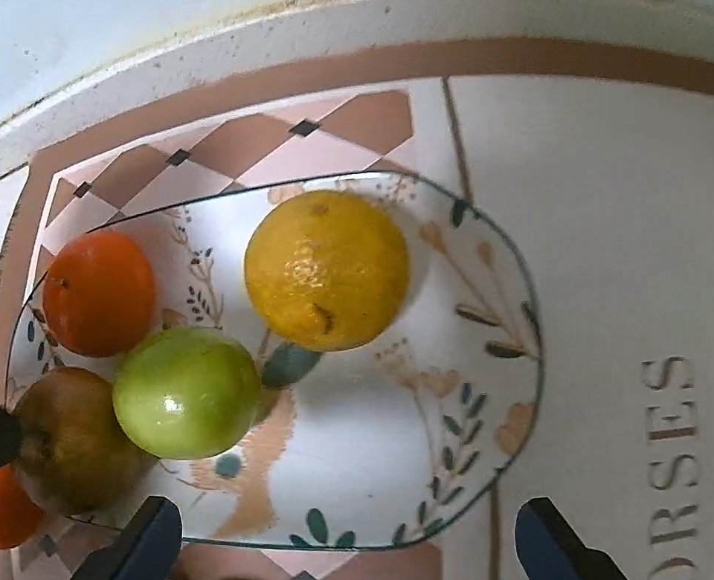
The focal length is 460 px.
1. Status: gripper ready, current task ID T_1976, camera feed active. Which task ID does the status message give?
T_1976
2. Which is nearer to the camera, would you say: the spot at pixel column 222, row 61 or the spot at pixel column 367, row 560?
The spot at pixel column 367, row 560.
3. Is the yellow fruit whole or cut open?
Whole
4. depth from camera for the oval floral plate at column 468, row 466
About 15.7 centimeters.
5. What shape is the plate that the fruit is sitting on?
The plate is a long oval with rounded ends.
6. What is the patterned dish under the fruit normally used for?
Serving or holding food
